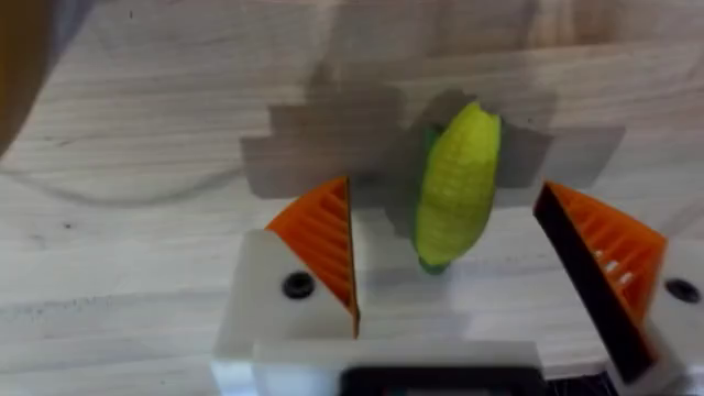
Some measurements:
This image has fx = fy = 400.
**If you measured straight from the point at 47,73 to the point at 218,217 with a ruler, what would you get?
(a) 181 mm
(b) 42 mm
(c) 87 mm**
c

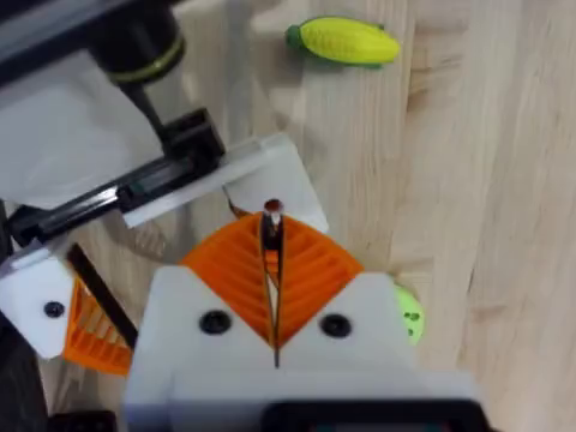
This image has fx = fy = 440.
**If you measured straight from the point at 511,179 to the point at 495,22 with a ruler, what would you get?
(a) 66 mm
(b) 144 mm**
b

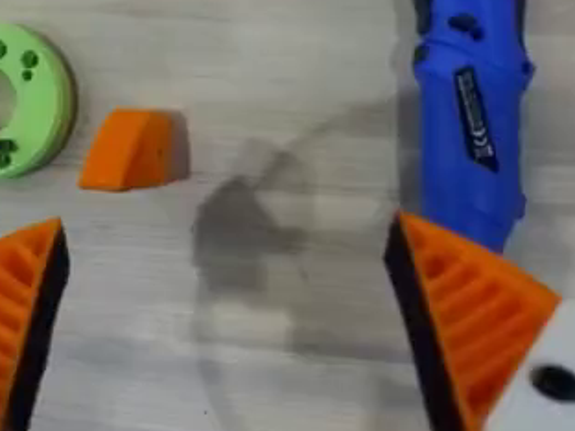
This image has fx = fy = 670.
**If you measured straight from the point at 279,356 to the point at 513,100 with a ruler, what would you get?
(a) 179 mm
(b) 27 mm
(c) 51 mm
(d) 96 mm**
a

